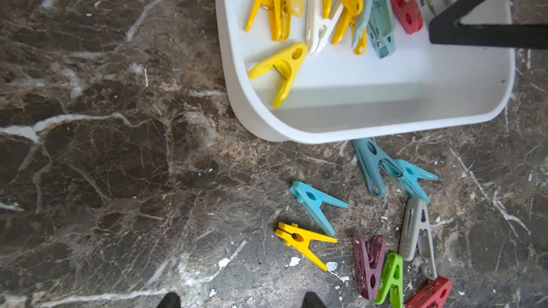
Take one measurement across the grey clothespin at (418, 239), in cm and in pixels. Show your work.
Physical span ≈ 3.2 cm
Edge pixels: (400, 242), (431, 237)
Span in the image = √((431 − 400)² + (242 − 237)²) = 31 px
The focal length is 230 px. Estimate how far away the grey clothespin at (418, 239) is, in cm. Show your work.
Distance = focal length × physical span / span in the image = 230 × 3.2 / 31 = 23.7 cm
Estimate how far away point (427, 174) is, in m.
0.23
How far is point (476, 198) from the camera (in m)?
0.27
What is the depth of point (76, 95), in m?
0.16
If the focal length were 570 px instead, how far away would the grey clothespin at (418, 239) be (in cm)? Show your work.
Distance = focal length × physical span / span in the image = 570 × 3.2 / 31 = 58.8 cm
